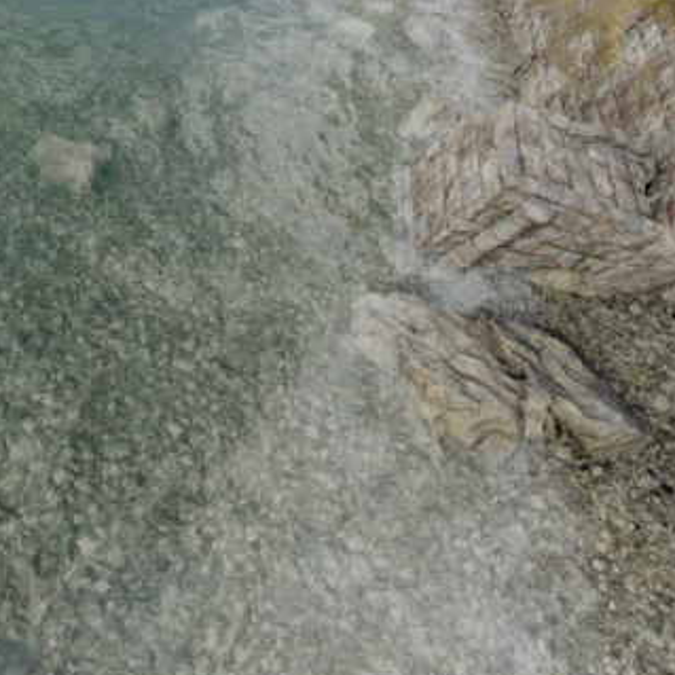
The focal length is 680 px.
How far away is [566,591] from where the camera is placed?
1171cm

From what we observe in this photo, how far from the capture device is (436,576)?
1117 cm

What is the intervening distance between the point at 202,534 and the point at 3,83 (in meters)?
8.88

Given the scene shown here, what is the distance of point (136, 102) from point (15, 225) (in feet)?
12.4

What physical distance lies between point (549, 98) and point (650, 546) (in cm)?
948

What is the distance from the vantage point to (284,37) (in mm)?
15061

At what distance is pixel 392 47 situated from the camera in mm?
15942

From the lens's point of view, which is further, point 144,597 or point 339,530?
point 339,530

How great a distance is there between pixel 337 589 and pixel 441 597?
162 centimetres

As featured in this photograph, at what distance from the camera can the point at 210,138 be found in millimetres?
13109

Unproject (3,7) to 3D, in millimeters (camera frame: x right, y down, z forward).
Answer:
(-6902, -6797, 12401)

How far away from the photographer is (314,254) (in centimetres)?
1279

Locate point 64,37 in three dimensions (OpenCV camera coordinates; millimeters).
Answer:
(-5684, -6247, 12740)

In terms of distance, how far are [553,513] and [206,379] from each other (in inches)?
239

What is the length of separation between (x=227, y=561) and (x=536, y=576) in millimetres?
4881

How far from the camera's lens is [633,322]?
13985 millimetres

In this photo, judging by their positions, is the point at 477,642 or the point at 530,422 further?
the point at 530,422

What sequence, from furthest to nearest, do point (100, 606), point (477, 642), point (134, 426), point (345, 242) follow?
point (345, 242) > point (477, 642) > point (134, 426) > point (100, 606)

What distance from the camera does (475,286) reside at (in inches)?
535

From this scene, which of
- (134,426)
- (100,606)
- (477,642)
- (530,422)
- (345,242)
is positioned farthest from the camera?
(345,242)

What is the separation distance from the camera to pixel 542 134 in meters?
11.9

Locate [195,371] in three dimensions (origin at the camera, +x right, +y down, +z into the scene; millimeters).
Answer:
(-2356, 486, 11026)

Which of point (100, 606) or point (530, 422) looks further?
point (530, 422)
